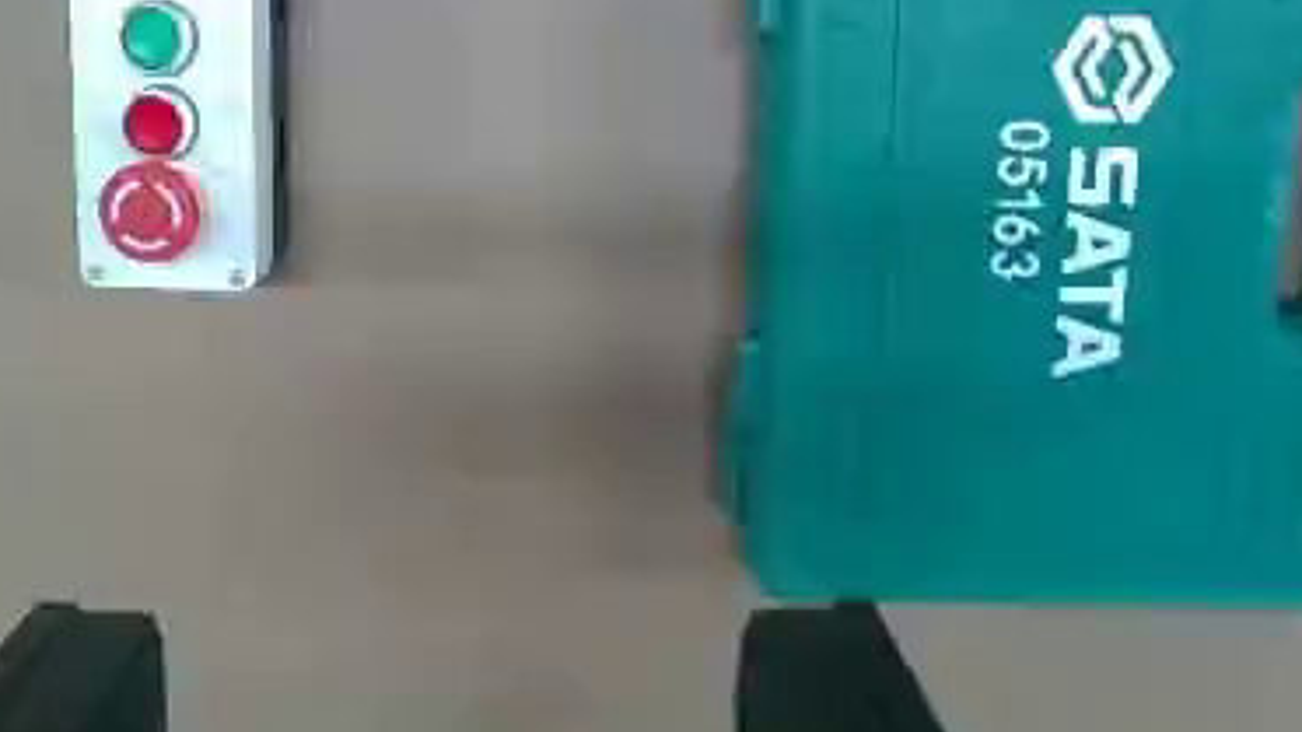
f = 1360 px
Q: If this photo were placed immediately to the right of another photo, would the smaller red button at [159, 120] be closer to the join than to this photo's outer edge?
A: yes
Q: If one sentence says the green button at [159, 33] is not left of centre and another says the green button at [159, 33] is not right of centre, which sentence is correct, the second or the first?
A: the second
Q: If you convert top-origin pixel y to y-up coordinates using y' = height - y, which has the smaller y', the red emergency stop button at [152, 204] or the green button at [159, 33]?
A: the red emergency stop button
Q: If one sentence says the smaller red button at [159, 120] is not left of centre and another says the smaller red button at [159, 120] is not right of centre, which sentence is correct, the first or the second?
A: the second
